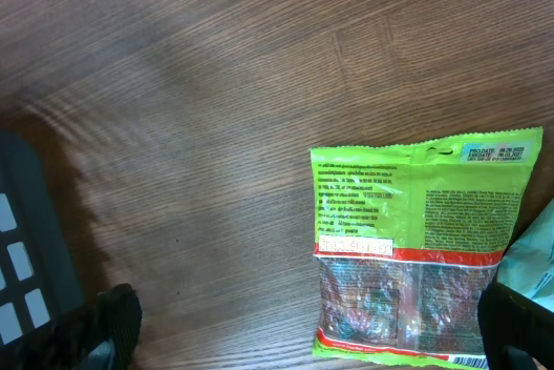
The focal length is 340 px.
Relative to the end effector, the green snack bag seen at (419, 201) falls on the right.
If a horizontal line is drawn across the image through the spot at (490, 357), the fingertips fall above it.
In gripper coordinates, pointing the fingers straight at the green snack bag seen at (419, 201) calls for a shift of 6.9 cm to the right and 3.5 cm down.
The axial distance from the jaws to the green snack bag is 12.0 cm.
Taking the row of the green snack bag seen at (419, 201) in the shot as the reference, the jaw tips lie below it.
